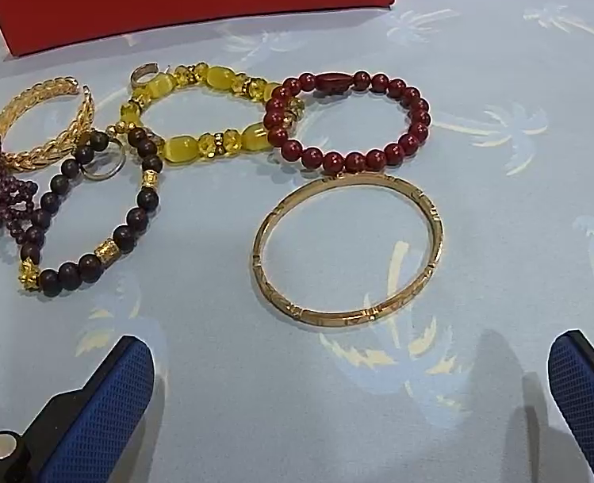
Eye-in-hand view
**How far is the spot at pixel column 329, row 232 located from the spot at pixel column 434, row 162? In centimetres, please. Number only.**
5.0

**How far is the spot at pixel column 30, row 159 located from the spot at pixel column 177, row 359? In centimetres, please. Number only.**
12.0

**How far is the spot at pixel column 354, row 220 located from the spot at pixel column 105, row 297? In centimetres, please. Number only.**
8.7

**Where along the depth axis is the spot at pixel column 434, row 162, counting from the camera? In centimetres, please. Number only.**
17.4

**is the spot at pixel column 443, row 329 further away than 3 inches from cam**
yes

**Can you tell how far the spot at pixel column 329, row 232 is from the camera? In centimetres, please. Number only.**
16.0

